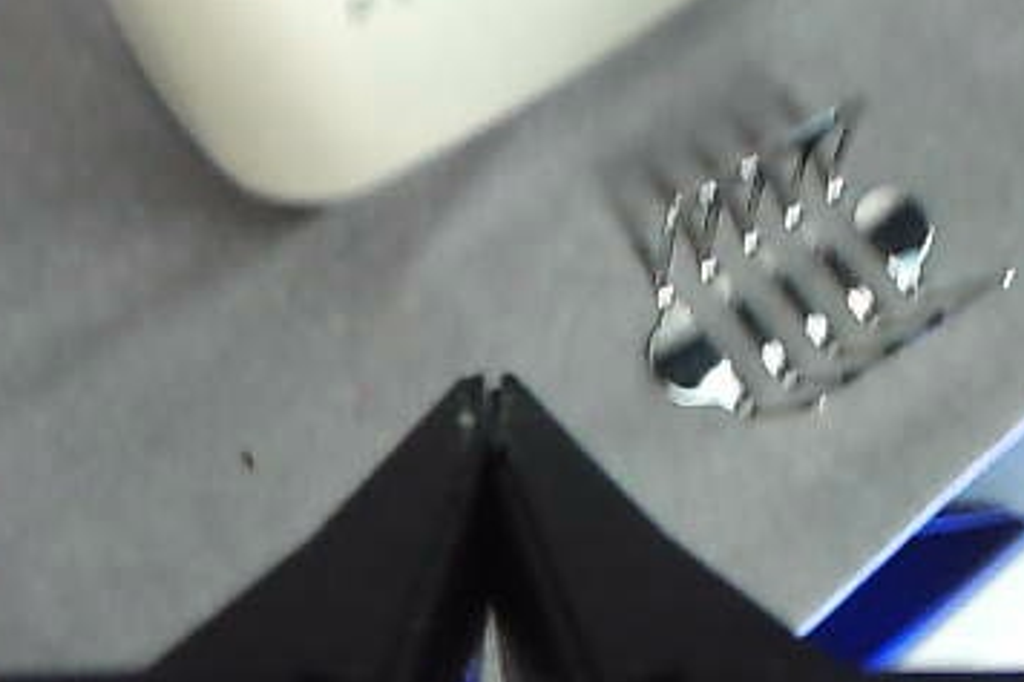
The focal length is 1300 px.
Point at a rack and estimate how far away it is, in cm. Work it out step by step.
Pixel: (795, 280)
Opposite edges: (644, 360), (909, 192)
Size in the image = √((909 − 644)² + (360 − 192)²) = 314 px
Actual size ≈ 11.7 cm
Depth = focal length × actual size / size in the image = 1300 × 11.7 / 314 = 48.4 cm
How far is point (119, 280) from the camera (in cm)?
45.9
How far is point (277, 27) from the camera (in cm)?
32.9
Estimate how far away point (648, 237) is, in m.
0.467
